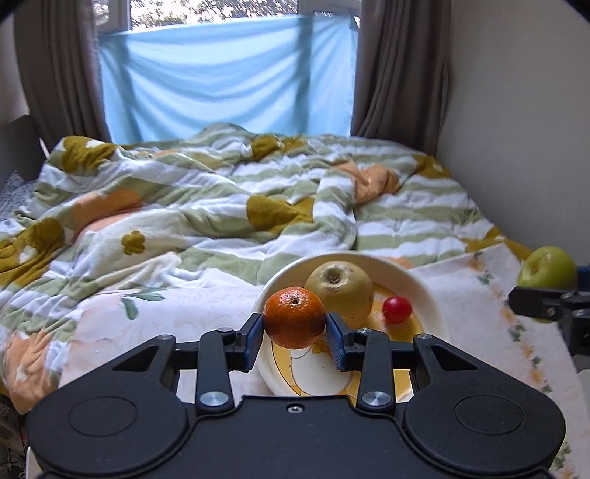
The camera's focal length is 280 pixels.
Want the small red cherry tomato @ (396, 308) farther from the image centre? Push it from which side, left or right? left
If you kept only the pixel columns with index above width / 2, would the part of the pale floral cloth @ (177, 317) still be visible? no
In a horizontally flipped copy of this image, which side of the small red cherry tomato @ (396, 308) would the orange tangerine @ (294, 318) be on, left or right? right
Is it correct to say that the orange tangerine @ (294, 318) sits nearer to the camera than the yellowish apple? yes
